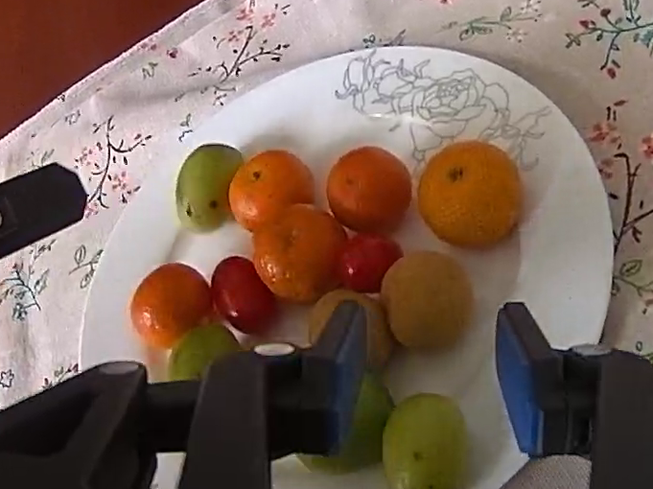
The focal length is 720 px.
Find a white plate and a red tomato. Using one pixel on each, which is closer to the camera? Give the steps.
White plate: at (410, 101), depth: about 28.1 cm
Red tomato: at (240, 295), depth: about 23.8 cm
Depths: 23.8 < 28.1
Closer: red tomato
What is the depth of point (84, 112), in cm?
36.4
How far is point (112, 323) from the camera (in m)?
0.259
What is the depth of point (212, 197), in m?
0.268
